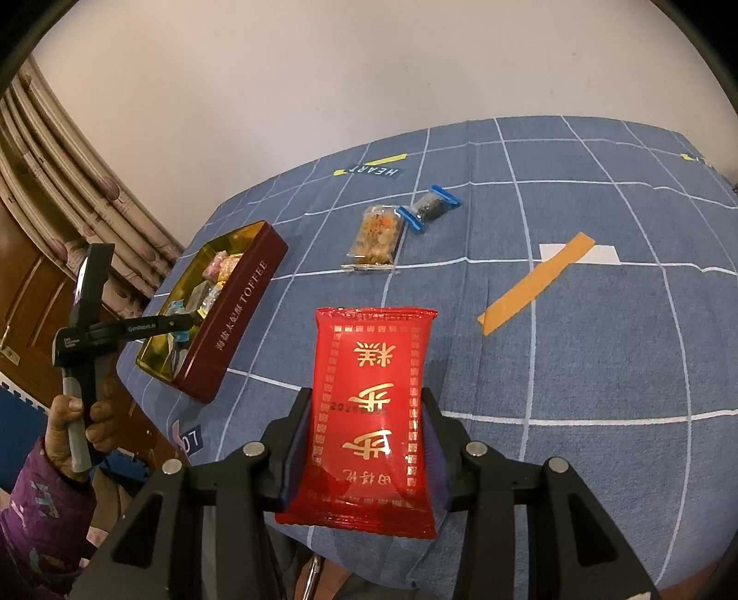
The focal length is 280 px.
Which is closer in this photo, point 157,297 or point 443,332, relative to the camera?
point 443,332

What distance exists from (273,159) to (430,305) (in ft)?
1.976

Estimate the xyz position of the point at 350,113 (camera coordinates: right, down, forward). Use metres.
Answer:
(-0.027, -0.403, 0.450)

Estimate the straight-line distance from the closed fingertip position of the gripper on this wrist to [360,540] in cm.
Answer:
10.0

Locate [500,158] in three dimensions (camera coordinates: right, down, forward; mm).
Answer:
(177, -208, 294)

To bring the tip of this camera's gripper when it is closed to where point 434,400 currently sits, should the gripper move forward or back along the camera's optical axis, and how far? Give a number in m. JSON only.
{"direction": "back", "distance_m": 0.024}

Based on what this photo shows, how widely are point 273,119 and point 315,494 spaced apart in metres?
0.669

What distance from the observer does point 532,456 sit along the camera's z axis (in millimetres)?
126

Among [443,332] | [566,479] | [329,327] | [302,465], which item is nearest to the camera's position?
[566,479]

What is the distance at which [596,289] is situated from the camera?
0.514ft

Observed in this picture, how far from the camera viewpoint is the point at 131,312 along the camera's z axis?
2.941 ft

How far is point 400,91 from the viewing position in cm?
38.2

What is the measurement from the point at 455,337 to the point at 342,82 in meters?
0.507

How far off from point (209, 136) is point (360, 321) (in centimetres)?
75.8

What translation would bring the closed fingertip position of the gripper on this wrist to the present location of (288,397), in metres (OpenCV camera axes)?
(-0.064, 0.029, 0.096)

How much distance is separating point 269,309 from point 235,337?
1.97 inches

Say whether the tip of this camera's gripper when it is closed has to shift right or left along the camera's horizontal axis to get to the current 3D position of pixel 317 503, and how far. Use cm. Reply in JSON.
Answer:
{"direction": "left", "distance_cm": 1.9}

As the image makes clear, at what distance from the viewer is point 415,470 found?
0.308 feet

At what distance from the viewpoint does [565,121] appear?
289 millimetres

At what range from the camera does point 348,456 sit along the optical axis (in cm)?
9.9

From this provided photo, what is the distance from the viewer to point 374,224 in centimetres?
28.0

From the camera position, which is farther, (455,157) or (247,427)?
(455,157)

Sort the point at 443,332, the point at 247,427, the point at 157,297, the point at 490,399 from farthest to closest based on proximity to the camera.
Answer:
the point at 157,297 > the point at 247,427 > the point at 443,332 > the point at 490,399

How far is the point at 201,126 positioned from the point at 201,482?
80.8 cm

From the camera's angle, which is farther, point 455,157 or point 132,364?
point 132,364

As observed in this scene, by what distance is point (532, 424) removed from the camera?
0.446ft

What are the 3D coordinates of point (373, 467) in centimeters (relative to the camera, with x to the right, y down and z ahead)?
(0.4, 5.6, 9.7)
